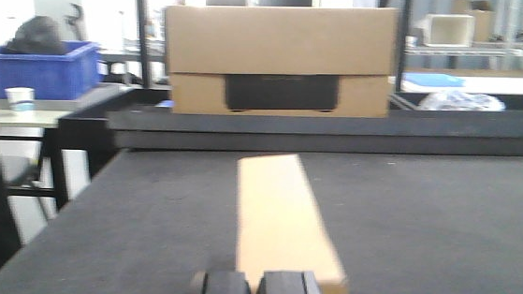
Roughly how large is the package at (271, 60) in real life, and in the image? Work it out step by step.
True size ≈ 46.5 cm
Opposite edges: (168, 59), (392, 62)
Apparent size = √((392 − 168)² + (62 − 59)²) = 224 px
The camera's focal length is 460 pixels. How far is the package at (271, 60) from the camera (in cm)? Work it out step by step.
Depth = focal length × true size / apparent size = 460 × 46.5 / 224 = 95.5 cm
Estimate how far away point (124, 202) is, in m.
0.73
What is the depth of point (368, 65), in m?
0.97
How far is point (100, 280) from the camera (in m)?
0.52
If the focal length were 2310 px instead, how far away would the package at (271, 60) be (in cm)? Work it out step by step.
Depth = focal length × true size / apparent size = 2310 × 46.5 / 224 = 479.5 cm
